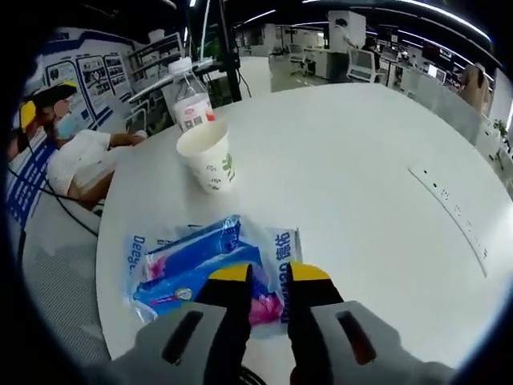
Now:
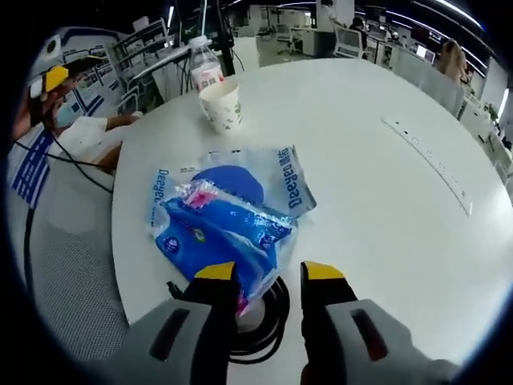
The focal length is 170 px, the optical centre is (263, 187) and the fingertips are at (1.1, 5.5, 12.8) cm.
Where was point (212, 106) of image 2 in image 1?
[193, 162]
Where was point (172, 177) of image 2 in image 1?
[148, 249]
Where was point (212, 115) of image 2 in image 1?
[194, 172]
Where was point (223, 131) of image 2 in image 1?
[210, 190]
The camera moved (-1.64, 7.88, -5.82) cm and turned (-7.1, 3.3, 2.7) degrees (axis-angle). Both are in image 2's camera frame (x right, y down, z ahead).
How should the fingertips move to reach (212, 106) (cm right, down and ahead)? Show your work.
In image 1: (193, 162)
Lens distortion: too large to triangulate
Depth by eye ≈ 22.5 cm
Right of the camera ≈ -7.6 cm
Down from the camera ≈ -12.2 cm
From the fingertips = (right, down, depth) − fingertips = (-7.6, -12.2, 22.5) − (1.1, 5.5, 12.8) = (-8.7, -17.7, 9.7) cm
Between the fingers? no
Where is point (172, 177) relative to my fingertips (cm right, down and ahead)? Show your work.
In image 1: (148, 249)
Lens distortion: too large to triangulate
Depth by eye ≈ 22.5 cm
Right of the camera ≈ -13.5 cm
Down from the camera ≈ -1.5 cm
From the fingertips = (right, down, depth) − fingertips = (-13.5, -1.5, 22.5) − (1.1, 5.5, 12.8) = (-14.6, -7.0, 9.7) cm
Between the fingers? no
